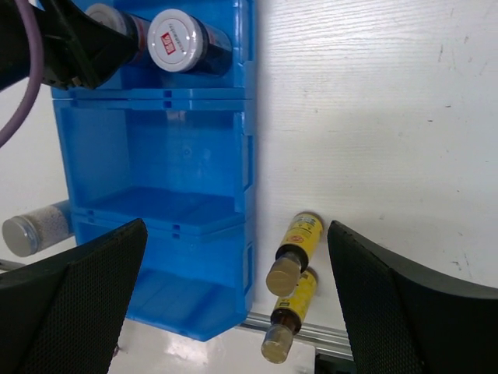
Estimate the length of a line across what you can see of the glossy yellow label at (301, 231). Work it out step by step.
True size ≈ 3.8 cm
Edge pixels: (290, 226), (319, 241)
Size in pixels = sqrt((319 - 290)^2 + (241 - 226)^2) = 33 px
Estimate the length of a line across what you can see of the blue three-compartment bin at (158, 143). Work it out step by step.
True size ≈ 25.2 cm
Edge pixels: (65, 170), (254, 170)
Size in pixels = 254 - 65 = 189 px
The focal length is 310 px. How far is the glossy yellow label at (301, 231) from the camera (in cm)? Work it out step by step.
Depth = focal length * true size / size in pixels = 310 * 3.8 / 33 = 35.7 cm
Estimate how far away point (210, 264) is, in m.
0.495
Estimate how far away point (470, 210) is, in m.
0.346
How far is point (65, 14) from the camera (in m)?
0.267
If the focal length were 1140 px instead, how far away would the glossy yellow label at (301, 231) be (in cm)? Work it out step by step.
Depth = focal length * true size / size in pixels = 1140 * 3.8 / 33 = 131.3 cm
